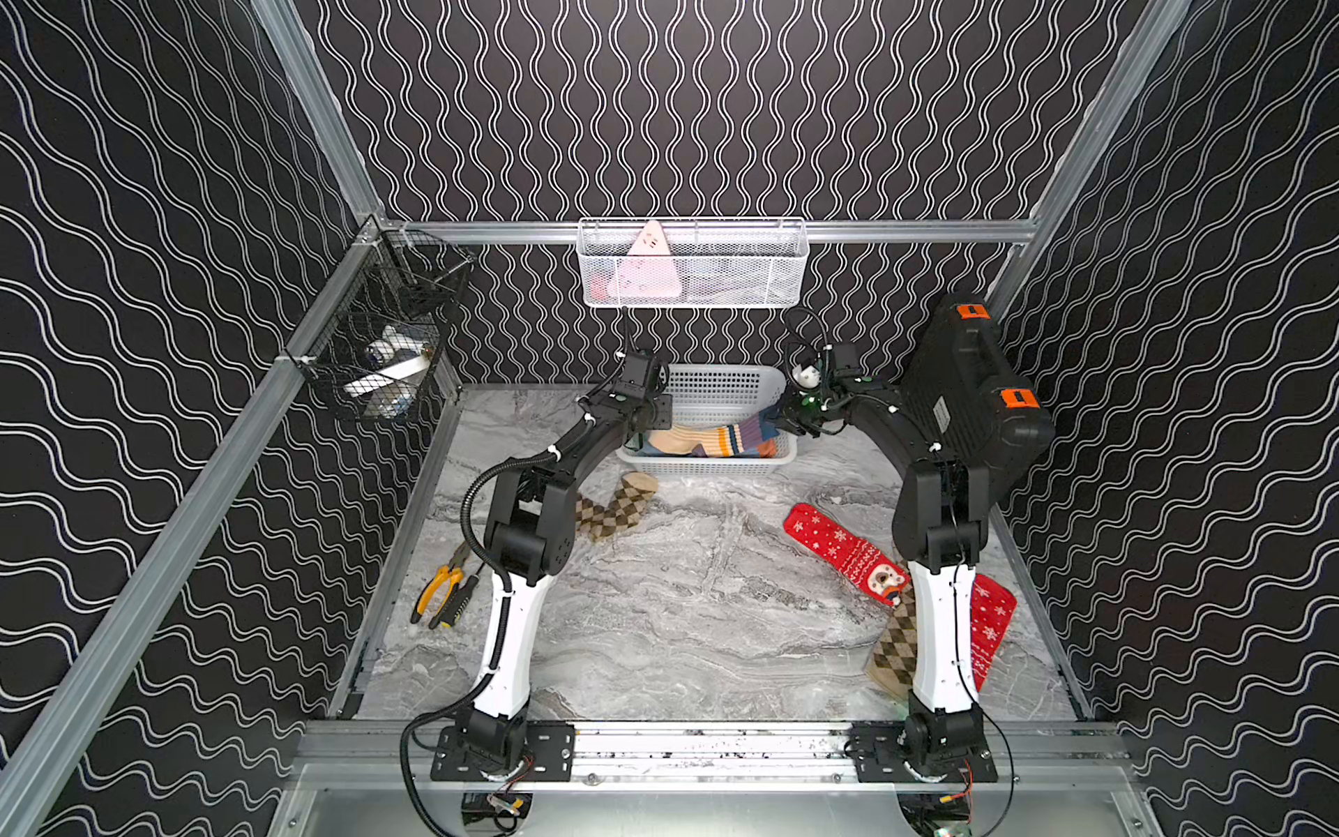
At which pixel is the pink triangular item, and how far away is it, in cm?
(649, 270), 87.8 cm
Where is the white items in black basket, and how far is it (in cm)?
(390, 384), 74.4 cm
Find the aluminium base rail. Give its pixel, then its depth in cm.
(632, 752), 77.2 cm
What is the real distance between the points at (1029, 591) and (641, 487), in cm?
75.7
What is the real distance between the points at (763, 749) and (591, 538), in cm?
44.4
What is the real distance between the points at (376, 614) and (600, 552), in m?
0.412
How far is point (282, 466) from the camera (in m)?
0.736
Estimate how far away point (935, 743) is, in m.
0.660
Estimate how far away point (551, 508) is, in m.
0.596
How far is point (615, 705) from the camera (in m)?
0.804
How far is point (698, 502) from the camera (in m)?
1.036
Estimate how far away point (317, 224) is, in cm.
80.8
